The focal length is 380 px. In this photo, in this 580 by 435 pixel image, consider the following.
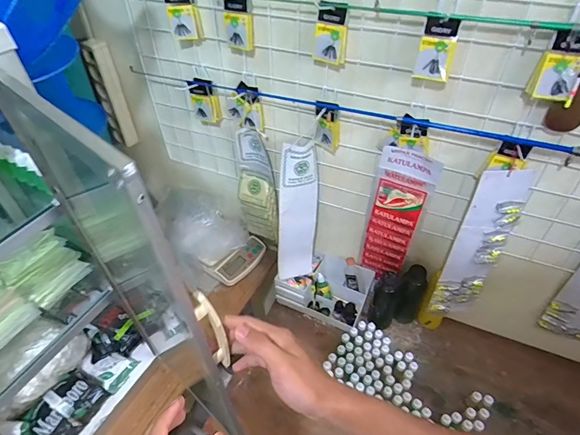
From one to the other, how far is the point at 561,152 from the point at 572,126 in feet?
0.14

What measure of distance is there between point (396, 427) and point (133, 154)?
94.9 centimetres

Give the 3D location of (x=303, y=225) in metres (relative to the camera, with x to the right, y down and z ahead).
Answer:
(0.032, 0.019, 0.899)

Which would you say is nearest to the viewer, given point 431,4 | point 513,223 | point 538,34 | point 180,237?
point 538,34

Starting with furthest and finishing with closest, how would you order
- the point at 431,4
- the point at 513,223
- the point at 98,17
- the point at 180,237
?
the point at 180,237 > the point at 98,17 > the point at 513,223 > the point at 431,4

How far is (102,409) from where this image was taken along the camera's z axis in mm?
736

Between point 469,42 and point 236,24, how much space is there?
0.39m

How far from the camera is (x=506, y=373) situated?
35.03 inches

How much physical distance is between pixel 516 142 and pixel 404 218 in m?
0.26

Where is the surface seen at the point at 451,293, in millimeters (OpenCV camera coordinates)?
(361, 170, 850)

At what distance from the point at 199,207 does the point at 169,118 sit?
0.25 metres

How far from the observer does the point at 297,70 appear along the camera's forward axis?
72.3 cm

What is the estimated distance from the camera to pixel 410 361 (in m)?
0.87

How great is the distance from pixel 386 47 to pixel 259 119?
0.997 feet

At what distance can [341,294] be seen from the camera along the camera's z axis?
1.04 meters

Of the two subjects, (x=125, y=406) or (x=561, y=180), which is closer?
(x=561, y=180)

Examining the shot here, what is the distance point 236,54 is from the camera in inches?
29.70

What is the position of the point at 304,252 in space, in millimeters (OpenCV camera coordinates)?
(37, 89, 964)

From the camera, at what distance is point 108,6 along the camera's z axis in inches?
31.54

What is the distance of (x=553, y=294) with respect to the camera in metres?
0.79

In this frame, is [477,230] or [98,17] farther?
[98,17]

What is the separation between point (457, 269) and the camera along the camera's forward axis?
31.84 inches

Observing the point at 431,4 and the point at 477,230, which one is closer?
the point at 431,4
